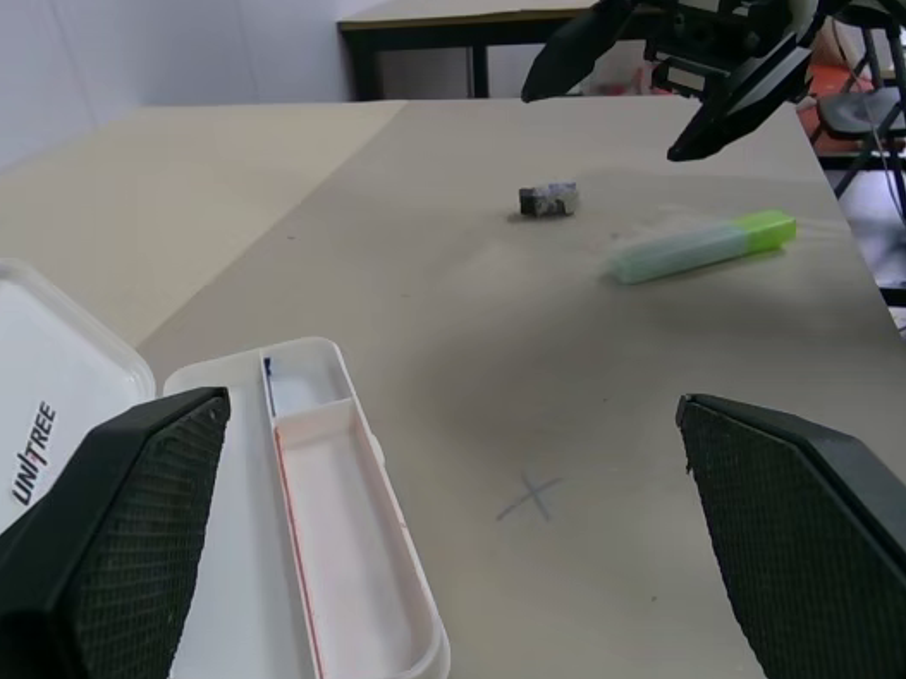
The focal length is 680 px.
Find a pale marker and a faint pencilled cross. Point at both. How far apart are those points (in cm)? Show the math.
Pale marker: pixel (698, 244), depth ~ 38.4 cm
Faint pencilled cross: pixel (530, 501), depth ~ 25.0 cm
Difference in the image plane ~ 16.9 cm
Depth difference = 38.4 - 25.0 = 13.4 cm
Total distance = sqrt(difference in the image plane**2 + depth difference**2) = sqrt(16.9**2 + 13.4**2) = 21.6 cm
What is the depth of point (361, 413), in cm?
28.7
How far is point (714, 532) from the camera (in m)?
0.093
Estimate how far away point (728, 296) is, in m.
0.363
